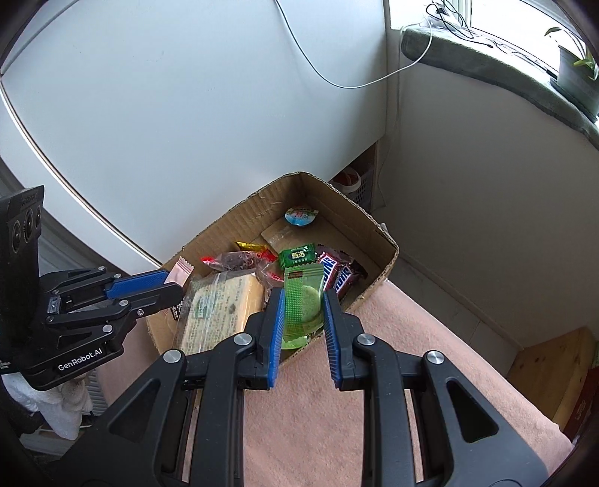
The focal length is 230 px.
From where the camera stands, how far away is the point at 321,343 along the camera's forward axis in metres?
0.230

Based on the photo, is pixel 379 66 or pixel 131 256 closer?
pixel 131 256

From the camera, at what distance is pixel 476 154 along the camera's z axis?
39.3cm

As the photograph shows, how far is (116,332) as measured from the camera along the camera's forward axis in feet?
0.304

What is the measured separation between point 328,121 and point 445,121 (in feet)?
0.931

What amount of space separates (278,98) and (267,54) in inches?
2.94

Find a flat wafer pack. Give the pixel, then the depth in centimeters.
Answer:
[221,304], 20.9 centimeters

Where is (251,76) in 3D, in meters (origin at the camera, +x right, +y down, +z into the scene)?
(-0.066, -0.213, 0.248)

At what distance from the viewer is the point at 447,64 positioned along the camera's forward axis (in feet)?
0.972

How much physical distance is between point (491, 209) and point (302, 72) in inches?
21.55

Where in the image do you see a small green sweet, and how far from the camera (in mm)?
[298, 256], 276 mm

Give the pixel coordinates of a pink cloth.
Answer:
[337,393]

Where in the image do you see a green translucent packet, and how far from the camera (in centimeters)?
(302,304), 12.0 centimeters

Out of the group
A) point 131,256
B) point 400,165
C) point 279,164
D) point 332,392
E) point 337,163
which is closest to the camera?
point 332,392

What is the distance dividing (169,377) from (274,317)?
0.051 metres

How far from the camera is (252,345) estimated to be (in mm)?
75

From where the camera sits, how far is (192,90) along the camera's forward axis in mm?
209

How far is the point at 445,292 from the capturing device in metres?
0.850

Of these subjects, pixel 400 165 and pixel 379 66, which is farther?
pixel 400 165

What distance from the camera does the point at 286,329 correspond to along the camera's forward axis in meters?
0.118

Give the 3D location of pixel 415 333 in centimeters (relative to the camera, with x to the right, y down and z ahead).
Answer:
(12.5, 10.6, 21.3)
